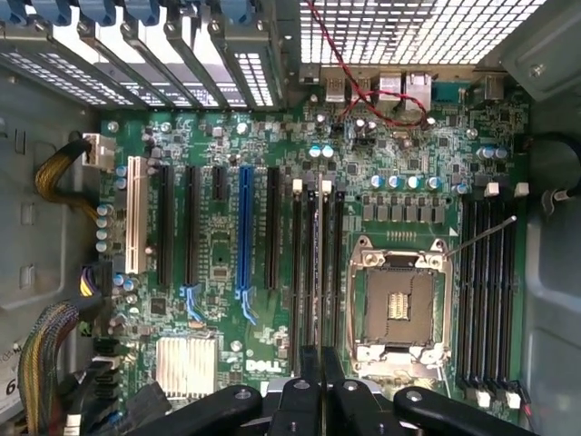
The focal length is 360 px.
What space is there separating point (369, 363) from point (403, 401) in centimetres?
18.7

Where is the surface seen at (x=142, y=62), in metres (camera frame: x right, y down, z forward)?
(-0.080, -0.086, 0.191)

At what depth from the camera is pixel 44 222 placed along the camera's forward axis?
9.06 inches

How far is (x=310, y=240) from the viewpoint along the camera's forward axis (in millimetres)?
268

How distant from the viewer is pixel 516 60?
20.2cm

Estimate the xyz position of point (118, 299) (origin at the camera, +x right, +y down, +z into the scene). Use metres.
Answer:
(-0.133, 0.060, 0.277)

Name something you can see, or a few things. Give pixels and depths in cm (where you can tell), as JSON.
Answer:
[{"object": "ram", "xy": [313, 272]}, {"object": "CPU socket", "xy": [399, 303], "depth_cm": 26.7}]

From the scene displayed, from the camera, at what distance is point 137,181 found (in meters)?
0.26

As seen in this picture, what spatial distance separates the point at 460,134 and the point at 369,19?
128mm

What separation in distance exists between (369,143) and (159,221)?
164mm

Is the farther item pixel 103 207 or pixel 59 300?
pixel 103 207

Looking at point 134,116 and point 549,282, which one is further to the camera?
point 134,116

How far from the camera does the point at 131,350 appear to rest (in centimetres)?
27.8

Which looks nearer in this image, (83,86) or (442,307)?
(83,86)

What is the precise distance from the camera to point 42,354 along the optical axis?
194mm

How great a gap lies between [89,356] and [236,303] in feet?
0.40

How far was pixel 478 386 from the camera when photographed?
0.26m

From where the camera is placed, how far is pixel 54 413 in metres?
0.21
